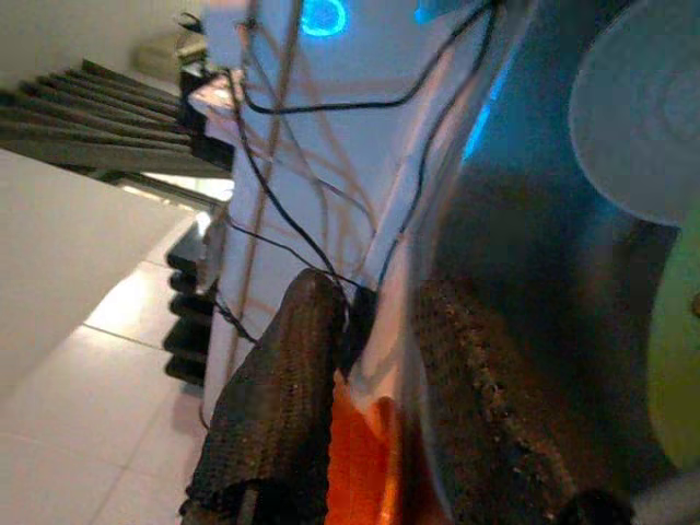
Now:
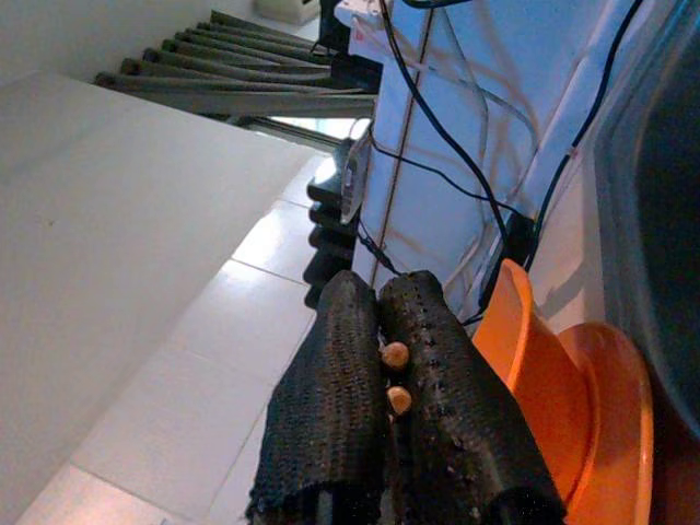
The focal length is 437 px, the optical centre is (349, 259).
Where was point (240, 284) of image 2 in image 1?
[91, 353]
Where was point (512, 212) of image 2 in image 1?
[356, 286]
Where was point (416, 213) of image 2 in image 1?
[272, 284]
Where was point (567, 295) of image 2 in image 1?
[387, 368]
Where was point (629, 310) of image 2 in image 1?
[413, 385]
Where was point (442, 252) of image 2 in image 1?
hidden
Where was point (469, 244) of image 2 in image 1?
hidden
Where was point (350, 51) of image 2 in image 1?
[206, 133]
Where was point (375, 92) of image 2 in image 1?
[230, 172]
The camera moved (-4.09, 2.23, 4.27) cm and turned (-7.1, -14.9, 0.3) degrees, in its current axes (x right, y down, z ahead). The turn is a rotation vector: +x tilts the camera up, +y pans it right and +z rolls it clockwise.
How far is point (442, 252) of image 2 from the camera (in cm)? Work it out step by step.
Match in image 1: hidden, so can't triangulate
Depth by eye: about 69.1 cm
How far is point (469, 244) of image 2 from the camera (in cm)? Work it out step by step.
Match in image 1: hidden, so can't triangulate
Depth by eye: about 65.6 cm
